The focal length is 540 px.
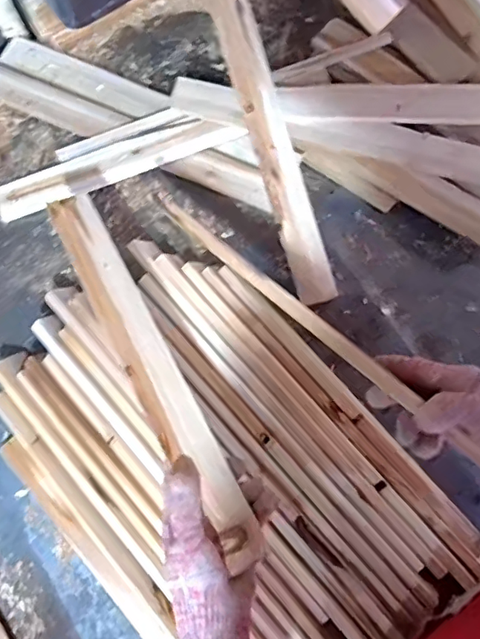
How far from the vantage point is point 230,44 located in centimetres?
69.0

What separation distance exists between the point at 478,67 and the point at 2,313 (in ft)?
2.33

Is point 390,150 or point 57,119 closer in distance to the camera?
point 390,150

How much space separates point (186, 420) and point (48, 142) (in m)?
0.49

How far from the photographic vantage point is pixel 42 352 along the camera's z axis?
0.67m

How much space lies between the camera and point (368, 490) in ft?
2.06

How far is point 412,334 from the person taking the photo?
71.2cm

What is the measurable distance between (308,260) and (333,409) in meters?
0.19

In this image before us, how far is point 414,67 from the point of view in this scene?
73.3 cm

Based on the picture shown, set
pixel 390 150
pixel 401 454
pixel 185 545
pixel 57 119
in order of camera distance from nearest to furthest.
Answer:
pixel 185 545 < pixel 401 454 < pixel 390 150 < pixel 57 119

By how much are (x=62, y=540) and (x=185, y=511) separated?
271 millimetres

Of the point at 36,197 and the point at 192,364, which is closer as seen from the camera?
the point at 192,364

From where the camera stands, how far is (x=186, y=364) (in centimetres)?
65.7

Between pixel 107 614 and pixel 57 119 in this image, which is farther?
pixel 57 119

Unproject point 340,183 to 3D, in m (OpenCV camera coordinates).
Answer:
(0.141, -0.191, 0.752)

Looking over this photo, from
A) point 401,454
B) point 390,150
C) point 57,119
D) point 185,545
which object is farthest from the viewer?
point 57,119

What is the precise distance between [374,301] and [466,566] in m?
0.32

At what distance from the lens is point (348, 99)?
700 mm

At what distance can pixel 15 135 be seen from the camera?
782 mm

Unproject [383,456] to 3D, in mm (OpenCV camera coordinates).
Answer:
(163, 155, 632)

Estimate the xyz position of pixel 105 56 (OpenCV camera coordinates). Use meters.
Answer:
(-0.208, -0.410, 0.809)

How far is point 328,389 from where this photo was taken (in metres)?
0.65

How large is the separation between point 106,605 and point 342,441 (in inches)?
13.28
